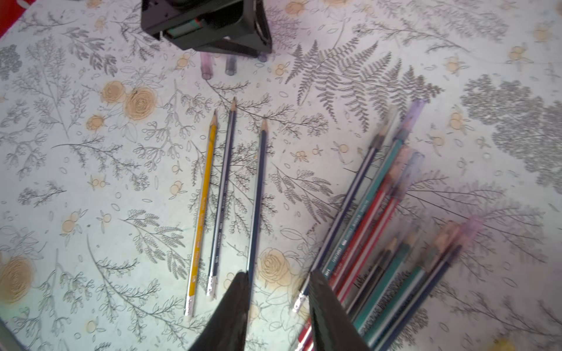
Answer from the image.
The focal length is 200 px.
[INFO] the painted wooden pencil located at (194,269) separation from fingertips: 4 inches
